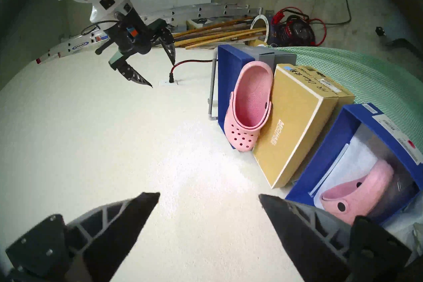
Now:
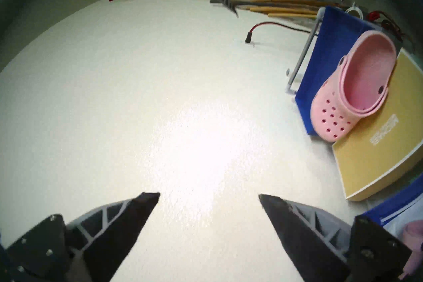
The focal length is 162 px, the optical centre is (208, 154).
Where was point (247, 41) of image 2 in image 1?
[171, 81]
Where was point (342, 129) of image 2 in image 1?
[250, 140]
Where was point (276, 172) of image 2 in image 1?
[217, 185]
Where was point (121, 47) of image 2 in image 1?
[60, 112]
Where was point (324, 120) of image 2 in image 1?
[235, 138]
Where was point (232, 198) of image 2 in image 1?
[189, 217]
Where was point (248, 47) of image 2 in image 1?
[173, 86]
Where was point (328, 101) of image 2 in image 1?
[232, 125]
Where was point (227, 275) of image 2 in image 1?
[202, 277]
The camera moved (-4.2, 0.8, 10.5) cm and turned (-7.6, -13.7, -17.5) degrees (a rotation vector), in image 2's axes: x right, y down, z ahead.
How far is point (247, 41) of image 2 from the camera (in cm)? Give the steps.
Match in image 1: (171, 81)
Lens distortion: too large to triangulate
Depth by eye: about 79.1 cm
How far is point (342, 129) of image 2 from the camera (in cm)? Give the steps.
Match in image 1: (250, 140)
Lens distortion: too large to triangulate
Depth by eye: about 30.5 cm
